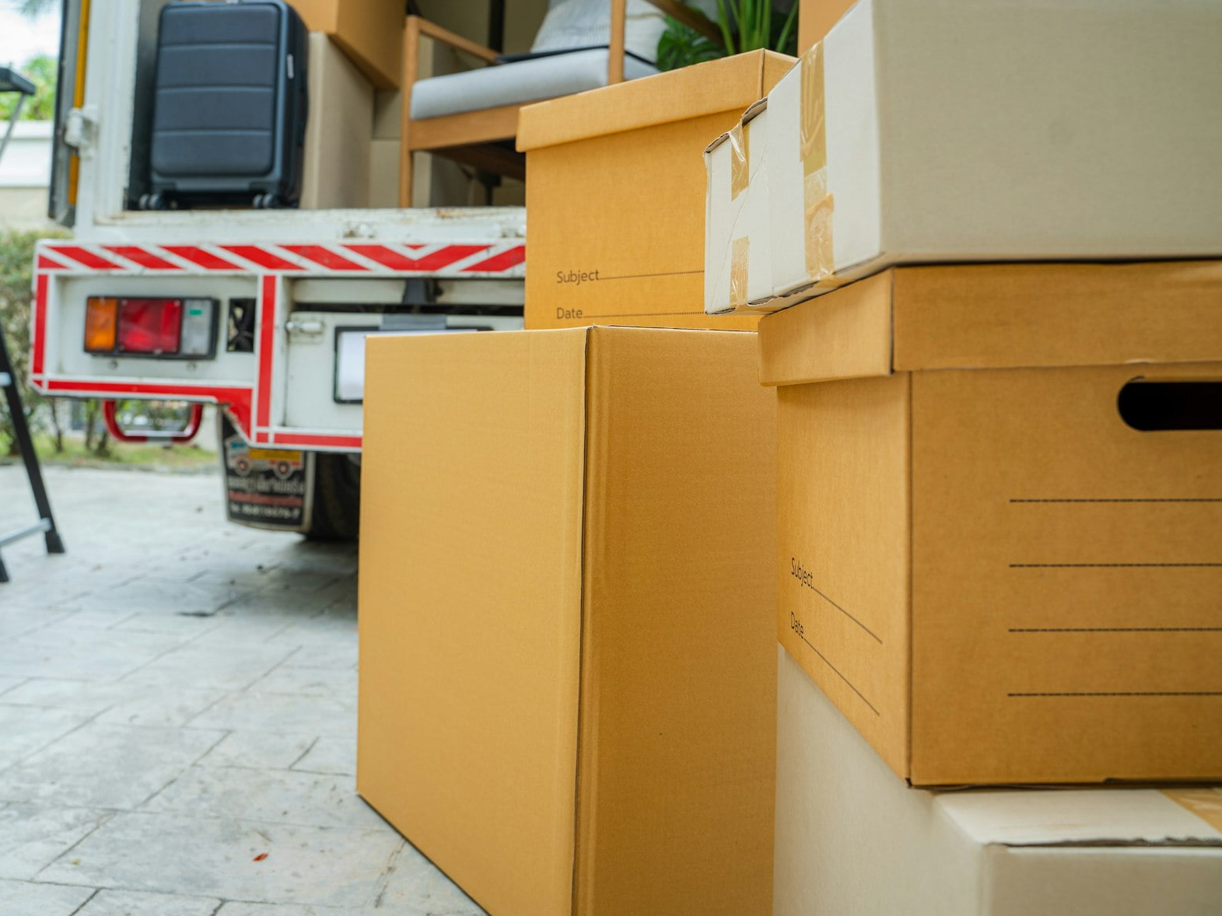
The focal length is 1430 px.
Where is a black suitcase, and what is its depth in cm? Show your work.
Position in the image: (228, 103)
Edge pixels: (220, 197), (237, 1)
Apparent size = √((237 - 220)² + (197 - 1)²) = 197 px
Real size ≈ 42.9 cm
Depth = focal length · real size / apparent size = 1430 · 42.9 / 197 = 311.4 cm
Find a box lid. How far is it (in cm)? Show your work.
Position in the image: (651, 101)
Edge pixels: (517, 132), (794, 64)
Apparent size = √((794 - 517)² + (132 - 64)²) = 285 px
Real size ≈ 34.7 cm
Depth = focal length · real size / apparent size = 1430 · 34.7 / 285 = 174.1 cm
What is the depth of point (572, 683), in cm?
150.2
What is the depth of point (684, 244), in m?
1.727
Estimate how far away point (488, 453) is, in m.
1.653
